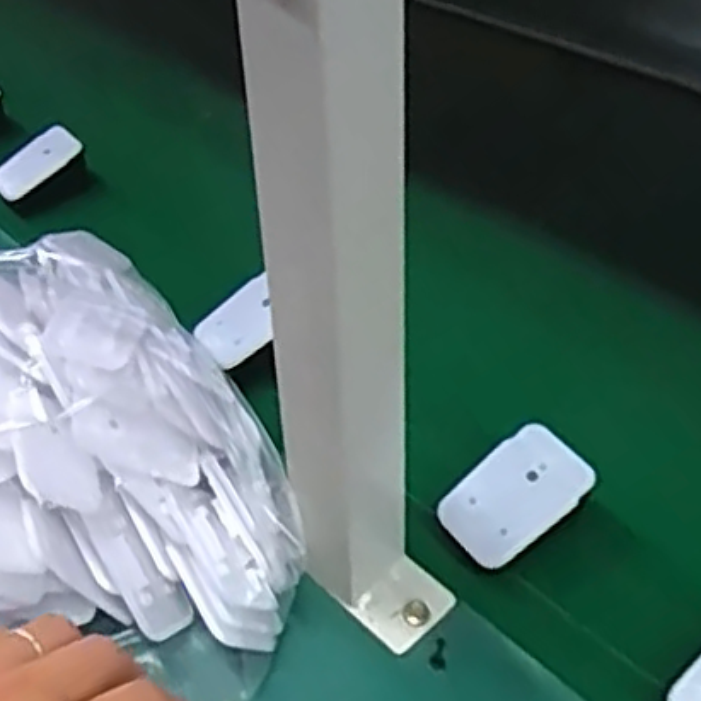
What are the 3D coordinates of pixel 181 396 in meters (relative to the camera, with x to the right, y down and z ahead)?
(-0.080, 0.021, 0.466)

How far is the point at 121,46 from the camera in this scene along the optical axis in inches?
59.55

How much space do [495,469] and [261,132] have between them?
0.235m

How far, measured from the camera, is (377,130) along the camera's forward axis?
1.041ft

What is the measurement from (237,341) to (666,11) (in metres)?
0.877

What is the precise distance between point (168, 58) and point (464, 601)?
1.263 meters

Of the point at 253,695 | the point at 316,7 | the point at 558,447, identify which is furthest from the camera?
the point at 558,447

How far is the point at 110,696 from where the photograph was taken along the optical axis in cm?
34.7

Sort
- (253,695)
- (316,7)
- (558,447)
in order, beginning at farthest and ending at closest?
1. (558,447)
2. (253,695)
3. (316,7)

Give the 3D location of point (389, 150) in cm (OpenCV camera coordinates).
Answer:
(1.3, -6.7, 32.5)

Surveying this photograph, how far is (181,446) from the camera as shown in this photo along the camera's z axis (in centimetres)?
46.5

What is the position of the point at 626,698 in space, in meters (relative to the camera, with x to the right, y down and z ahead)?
(0.111, 0.139, 0.438)

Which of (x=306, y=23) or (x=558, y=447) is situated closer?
(x=306, y=23)

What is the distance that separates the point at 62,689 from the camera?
33.6 cm

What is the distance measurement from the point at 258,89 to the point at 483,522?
251 mm

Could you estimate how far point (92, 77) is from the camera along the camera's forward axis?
153.7 centimetres

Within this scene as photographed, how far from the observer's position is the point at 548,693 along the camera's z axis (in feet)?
1.455

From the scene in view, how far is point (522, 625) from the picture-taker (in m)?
0.463

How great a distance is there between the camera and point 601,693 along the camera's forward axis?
17.44 inches

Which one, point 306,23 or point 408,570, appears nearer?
point 306,23

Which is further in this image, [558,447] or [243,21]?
[558,447]

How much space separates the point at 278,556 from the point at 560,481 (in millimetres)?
136
